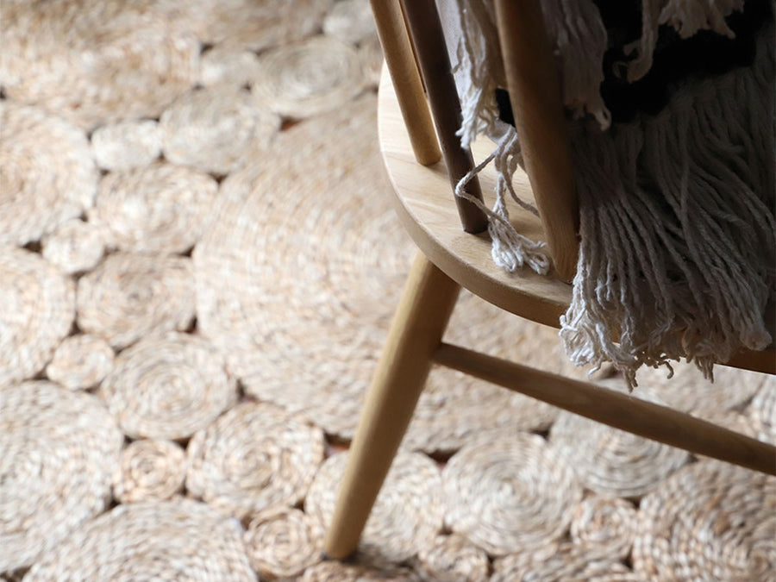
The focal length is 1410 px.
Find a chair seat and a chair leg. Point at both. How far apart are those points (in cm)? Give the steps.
Chair seat: at (474, 249), depth ≈ 123.7 cm
Chair leg: at (391, 400), depth ≈ 146.3 cm
Difference across the image ≈ 16.7 cm
Depth difference = 146.3 − 123.7 = 22.6 cm
Distance = √(difference across the image² + depth difference²) = √(16.7² + 22.6²) = 28.1 cm
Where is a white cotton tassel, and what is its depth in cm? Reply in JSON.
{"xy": [498, 217], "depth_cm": 119.5}
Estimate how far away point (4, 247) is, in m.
2.069
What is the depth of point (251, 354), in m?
1.914
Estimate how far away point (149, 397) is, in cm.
188.2
